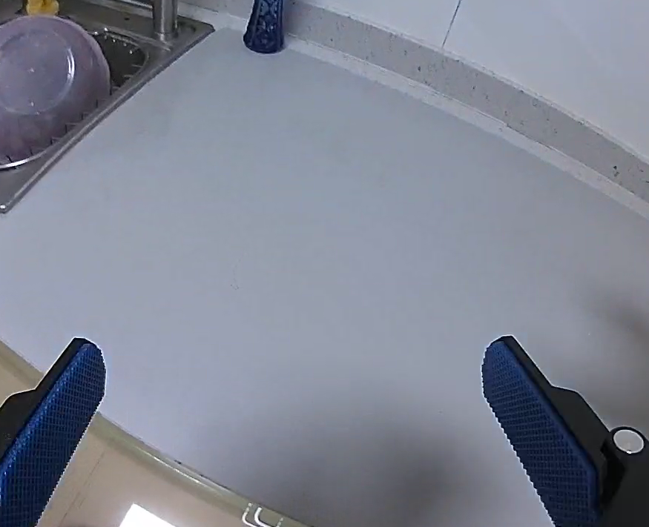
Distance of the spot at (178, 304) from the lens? Maybe 13.7 in.
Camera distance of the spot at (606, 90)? Somewhere near 19.0 in.
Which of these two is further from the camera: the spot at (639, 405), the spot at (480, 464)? My answer is the spot at (639, 405).
